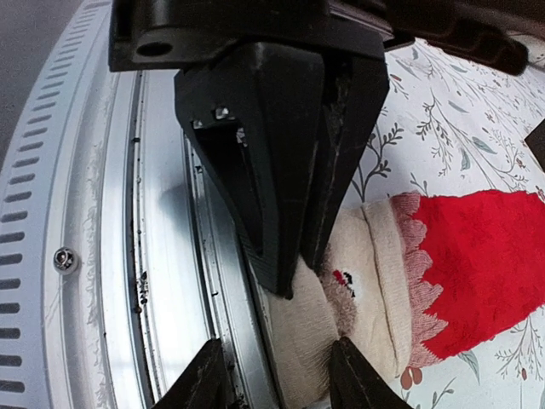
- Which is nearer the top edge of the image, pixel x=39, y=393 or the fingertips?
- The fingertips are nearer the top of the image than pixel x=39, y=393.
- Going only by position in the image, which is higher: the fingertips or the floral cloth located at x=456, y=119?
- In the image, the floral cloth located at x=456, y=119 appears higher than the fingertips.
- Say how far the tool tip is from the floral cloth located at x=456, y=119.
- The straight-line distance between the gripper tips and the floral cloth located at x=456, y=119 is 9.1 in.
